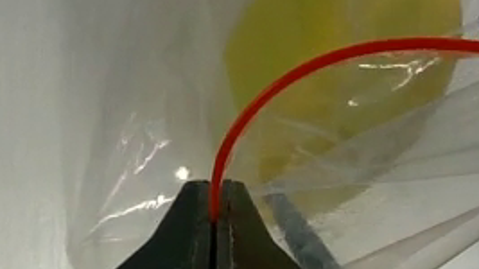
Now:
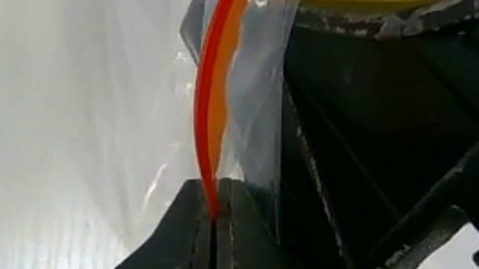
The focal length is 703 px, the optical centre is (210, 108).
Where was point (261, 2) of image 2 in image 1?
moved
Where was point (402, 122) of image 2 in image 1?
moved
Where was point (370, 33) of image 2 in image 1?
moved
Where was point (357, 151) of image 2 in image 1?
moved
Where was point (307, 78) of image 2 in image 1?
moved
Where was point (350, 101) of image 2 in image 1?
moved
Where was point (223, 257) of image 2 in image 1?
on the gripper
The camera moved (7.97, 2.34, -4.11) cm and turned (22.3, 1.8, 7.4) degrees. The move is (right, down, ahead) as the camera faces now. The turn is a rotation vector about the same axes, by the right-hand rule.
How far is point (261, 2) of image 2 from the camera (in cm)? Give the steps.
In image 1: it moved, so can't triangulate
Estimated depth ≈ 14.3 cm
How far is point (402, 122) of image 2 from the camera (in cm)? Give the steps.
In image 1: it moved, so can't triangulate
Estimated depth ≈ 11.3 cm
